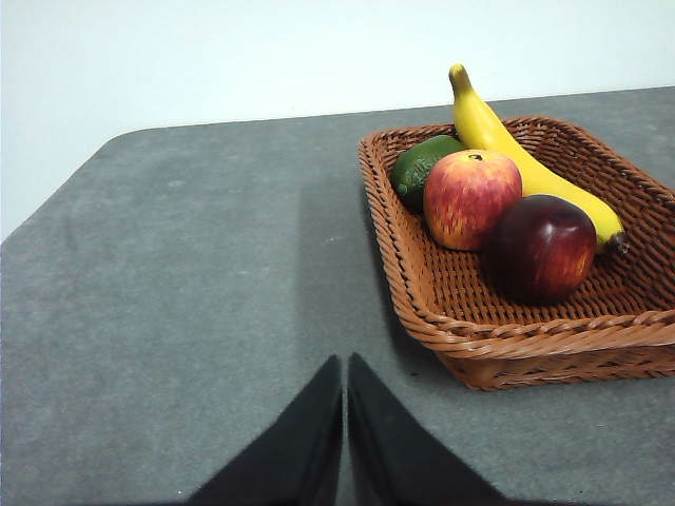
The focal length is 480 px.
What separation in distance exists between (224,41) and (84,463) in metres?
0.562

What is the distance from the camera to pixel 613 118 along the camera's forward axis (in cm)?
62.5

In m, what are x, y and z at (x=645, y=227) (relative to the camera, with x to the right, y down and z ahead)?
(0.195, -0.017, 0.313)

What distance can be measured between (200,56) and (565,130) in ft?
1.564

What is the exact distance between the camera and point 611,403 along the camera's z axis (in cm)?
25.0

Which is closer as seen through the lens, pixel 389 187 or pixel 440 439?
pixel 440 439

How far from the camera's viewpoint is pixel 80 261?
1.300 feet

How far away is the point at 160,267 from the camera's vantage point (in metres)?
0.382

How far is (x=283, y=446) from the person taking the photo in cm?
8.0

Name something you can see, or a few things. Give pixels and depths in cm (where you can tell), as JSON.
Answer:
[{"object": "plum", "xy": [540, 249], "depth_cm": 27.4}, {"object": "red-orange peach-like fruit", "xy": [471, 196], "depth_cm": 32.1}, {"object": "wicker basket", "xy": [422, 306], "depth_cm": 22.6}, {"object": "banana", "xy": [517, 158]}, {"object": "green fruit", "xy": [421, 167], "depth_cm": 38.5}]

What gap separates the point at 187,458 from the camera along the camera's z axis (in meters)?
0.236

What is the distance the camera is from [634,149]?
53.4cm

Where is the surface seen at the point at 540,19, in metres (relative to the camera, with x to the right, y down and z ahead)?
(0.270, -0.325, 0.668)

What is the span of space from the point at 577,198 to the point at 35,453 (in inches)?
14.04

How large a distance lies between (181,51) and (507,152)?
0.474m

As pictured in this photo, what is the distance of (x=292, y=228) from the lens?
1.395 ft

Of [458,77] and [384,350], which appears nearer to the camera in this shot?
[384,350]

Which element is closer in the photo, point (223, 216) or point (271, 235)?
point (271, 235)
